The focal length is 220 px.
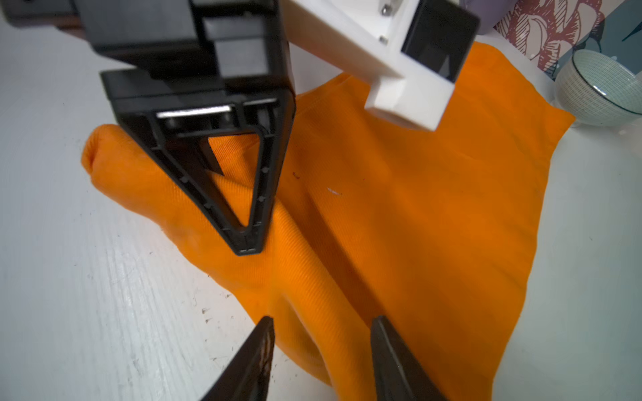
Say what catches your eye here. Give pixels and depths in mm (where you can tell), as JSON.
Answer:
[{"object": "pants", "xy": [417, 208], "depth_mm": 216}, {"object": "bowl", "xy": [597, 90]}]

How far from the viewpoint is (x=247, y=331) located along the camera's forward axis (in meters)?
0.158

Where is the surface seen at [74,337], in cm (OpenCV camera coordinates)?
(-15.4, 8.1, 14.0)

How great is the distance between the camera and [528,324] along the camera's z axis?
0.660 ft

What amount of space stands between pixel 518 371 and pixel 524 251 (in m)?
0.101

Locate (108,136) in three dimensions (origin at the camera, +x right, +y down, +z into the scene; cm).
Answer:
(-11.4, -3.1, 12.0)

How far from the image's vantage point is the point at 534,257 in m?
0.232

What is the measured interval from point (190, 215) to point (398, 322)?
161 mm

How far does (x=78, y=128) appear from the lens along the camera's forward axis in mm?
195

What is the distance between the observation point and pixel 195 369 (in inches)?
5.71

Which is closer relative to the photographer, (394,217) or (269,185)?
(269,185)

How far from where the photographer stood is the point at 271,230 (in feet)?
0.387

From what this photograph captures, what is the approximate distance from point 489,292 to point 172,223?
25.1cm

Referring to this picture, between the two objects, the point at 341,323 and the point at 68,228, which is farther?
the point at 68,228

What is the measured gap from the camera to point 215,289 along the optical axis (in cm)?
16.5

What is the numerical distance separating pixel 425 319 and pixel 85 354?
23.0 cm

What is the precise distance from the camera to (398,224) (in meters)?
0.204

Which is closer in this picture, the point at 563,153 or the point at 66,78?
the point at 66,78
